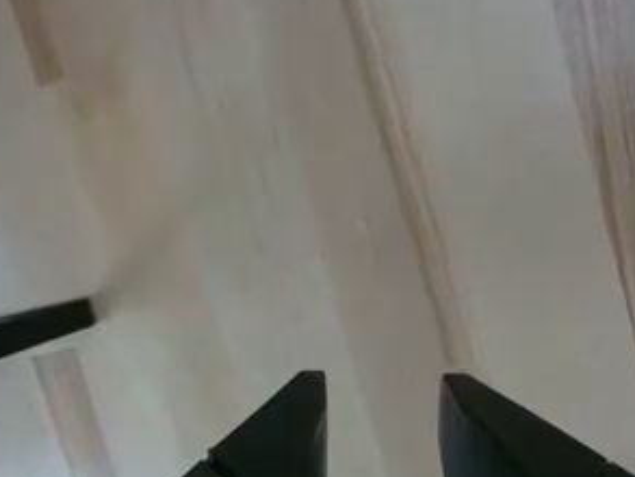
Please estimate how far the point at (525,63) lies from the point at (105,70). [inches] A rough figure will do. 6 in
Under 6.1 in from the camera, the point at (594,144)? no
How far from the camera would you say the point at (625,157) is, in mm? 221 mm
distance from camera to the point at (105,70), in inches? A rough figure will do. 11 in
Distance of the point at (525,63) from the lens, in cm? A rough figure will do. 23 cm
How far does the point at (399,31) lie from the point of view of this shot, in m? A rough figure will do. 0.24 m
